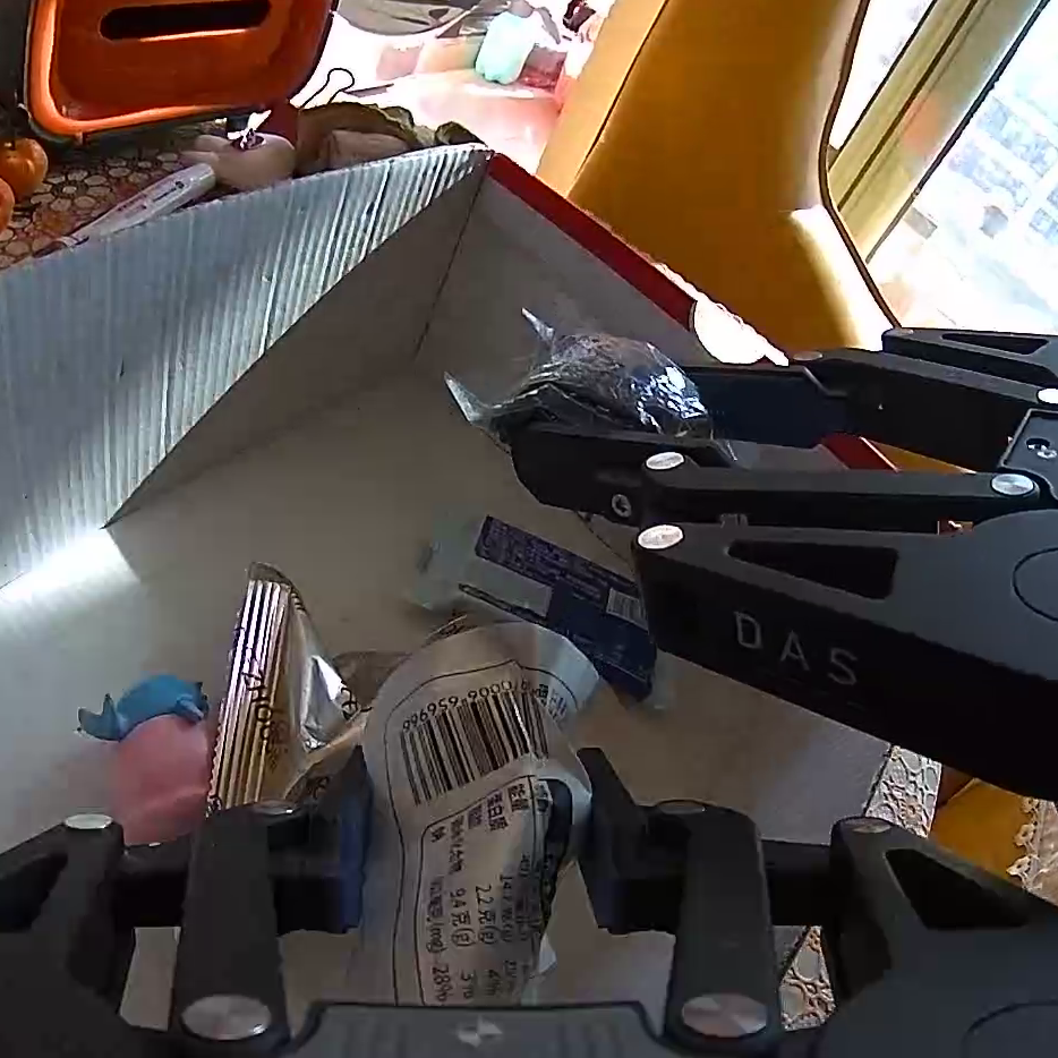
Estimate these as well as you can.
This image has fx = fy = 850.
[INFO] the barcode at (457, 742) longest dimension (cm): 2
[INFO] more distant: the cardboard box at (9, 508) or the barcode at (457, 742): cardboard box
